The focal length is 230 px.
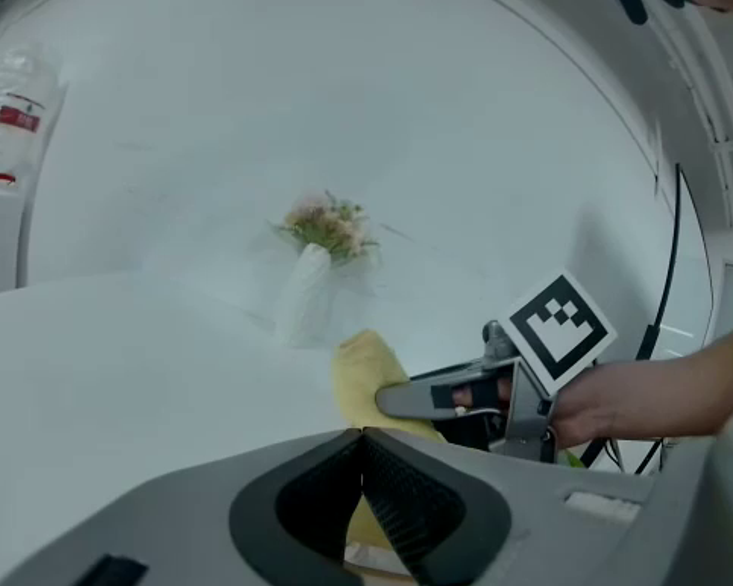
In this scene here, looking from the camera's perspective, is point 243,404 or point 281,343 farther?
point 281,343

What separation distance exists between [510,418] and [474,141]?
2.226 feet

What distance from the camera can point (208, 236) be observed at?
48.2cm

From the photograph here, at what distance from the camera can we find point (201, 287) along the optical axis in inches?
19.41

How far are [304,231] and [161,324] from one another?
0.304m

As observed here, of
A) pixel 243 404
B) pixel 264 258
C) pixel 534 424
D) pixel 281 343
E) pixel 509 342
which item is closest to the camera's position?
pixel 534 424

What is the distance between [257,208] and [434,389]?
0.525 metres

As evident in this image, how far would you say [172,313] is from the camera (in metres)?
0.352

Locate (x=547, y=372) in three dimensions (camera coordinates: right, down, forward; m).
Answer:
(0.117, 0.050, 0.120)

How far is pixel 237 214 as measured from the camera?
0.486m

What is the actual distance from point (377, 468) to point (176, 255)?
64.2 cm

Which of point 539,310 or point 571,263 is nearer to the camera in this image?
point 539,310

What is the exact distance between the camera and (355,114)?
493mm

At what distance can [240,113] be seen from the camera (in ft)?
1.484

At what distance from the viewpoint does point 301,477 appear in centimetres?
5.6

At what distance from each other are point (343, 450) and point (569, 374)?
0.144 m

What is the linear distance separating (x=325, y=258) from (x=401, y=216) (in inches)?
9.20

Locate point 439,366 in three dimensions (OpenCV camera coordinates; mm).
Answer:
(207, 207, 610)

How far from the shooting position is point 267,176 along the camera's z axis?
48.5 centimetres

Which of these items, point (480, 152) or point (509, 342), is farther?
point (480, 152)

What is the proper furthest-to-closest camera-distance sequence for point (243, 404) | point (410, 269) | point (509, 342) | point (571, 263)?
1. point (571, 263)
2. point (410, 269)
3. point (243, 404)
4. point (509, 342)

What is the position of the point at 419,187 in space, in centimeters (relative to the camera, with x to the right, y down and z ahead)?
(13.1, -26.3, 53.7)

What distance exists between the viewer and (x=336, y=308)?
547 mm
